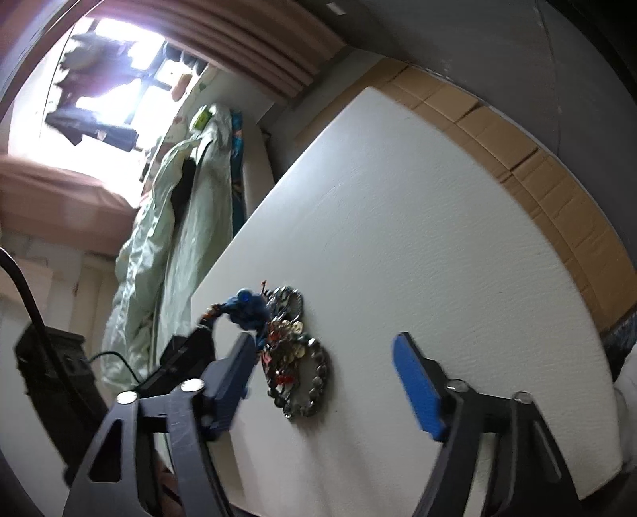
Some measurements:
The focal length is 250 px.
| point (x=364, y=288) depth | 15.2 centimeters |
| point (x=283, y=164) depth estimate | 117.4 centimeters |
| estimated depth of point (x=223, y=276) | 30.7 centimeters |
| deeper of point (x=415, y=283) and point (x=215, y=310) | point (x=215, y=310) |
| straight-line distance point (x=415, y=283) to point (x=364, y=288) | 3.5 centimeters |
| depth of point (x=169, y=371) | 12.0 centimeters |
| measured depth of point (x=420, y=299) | 12.3 centimeters |
